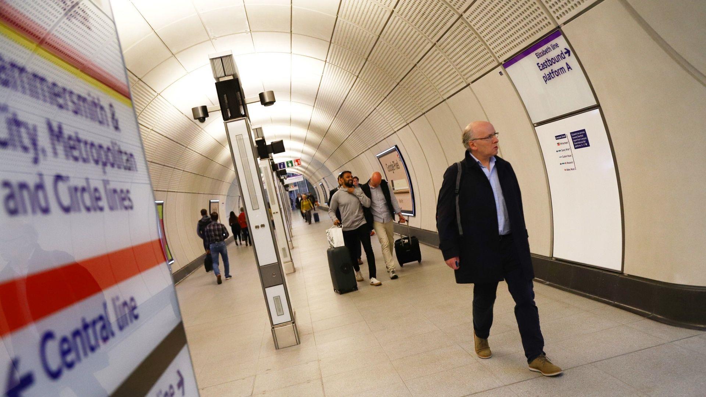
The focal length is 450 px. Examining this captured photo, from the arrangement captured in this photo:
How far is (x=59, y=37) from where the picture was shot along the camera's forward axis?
107 centimetres

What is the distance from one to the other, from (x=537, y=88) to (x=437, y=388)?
3.99m

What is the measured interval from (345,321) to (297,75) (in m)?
8.21

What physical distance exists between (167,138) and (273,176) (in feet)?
10.5

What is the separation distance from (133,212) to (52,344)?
1.63 ft

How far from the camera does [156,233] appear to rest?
4.52ft

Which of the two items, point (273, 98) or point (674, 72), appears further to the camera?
point (273, 98)

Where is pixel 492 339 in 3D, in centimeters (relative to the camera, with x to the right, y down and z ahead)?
(141, 142, 453)

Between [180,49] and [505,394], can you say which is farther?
[180,49]

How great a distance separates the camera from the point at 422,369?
4102mm

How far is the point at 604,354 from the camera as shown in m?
3.79

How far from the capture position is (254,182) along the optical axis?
5.56 m

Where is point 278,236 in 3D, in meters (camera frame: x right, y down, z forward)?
(-1.65, 0.83, 9.94)

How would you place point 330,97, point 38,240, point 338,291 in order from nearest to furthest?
point 38,240, point 338,291, point 330,97

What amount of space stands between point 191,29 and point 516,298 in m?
7.49

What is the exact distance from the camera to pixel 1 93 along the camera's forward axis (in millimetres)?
804

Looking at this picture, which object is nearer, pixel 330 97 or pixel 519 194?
pixel 519 194

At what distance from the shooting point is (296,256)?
13.9 m

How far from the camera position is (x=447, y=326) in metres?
5.14

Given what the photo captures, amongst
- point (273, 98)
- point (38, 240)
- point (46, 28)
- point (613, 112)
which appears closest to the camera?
point (38, 240)

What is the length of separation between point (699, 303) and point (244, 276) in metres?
10.1

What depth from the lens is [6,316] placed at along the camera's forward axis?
73cm

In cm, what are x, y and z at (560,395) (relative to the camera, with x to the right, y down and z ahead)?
(151, 143, 325)
